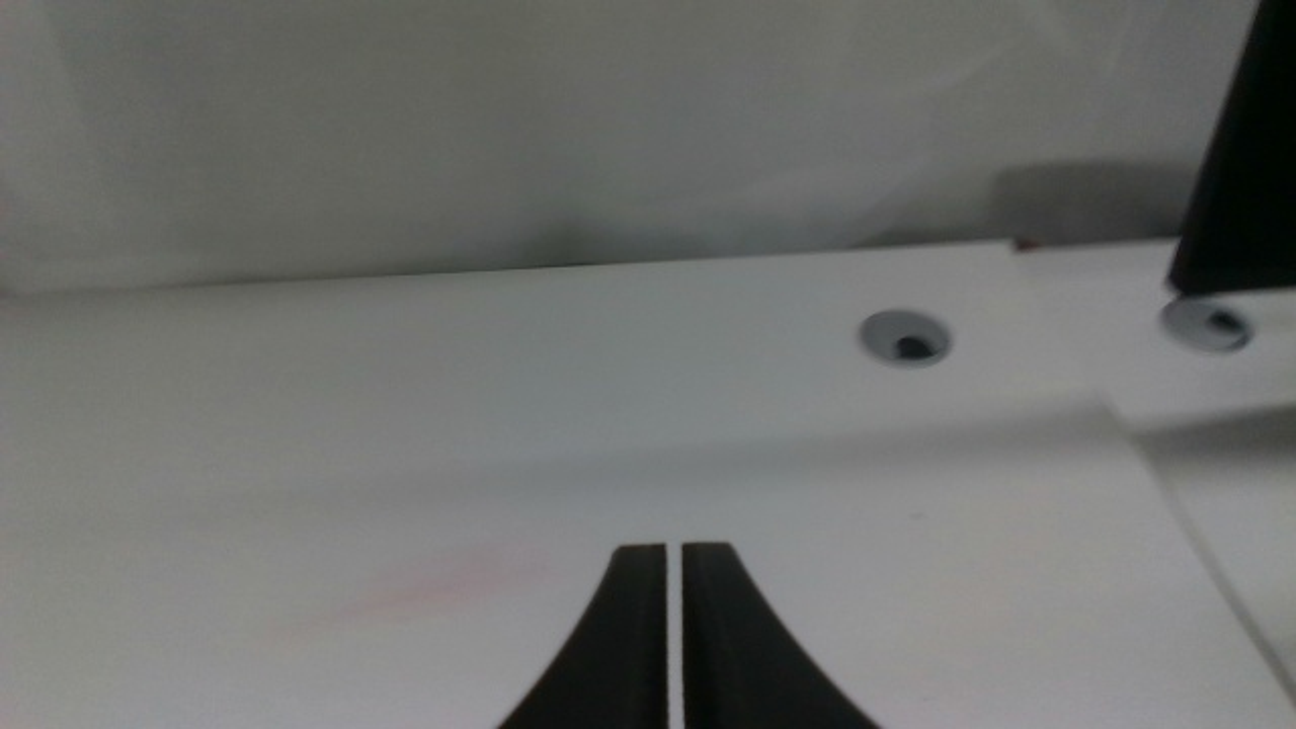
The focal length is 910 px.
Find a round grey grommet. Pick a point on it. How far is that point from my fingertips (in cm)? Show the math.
Where the fingertips would meet: at (699, 606), depth ≈ 11.9 cm
Round grey grommet: at (906, 337), depth ≈ 57.2 cm
Forward = object depth - fingertip depth = 57.2 - 11.9 = 45.3 cm
Right of the fingertips ≈ 15.4 cm
Down from the fingertips ≈ -4.7 cm
Total distance = sqrt(forward^2 + right^2 + down^2) = sqrt(45.3^2 + 15.4^2 + (-4.7)^2) = 48.1 cm
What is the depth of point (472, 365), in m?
0.548
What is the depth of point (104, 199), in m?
0.595
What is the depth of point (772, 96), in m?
0.615
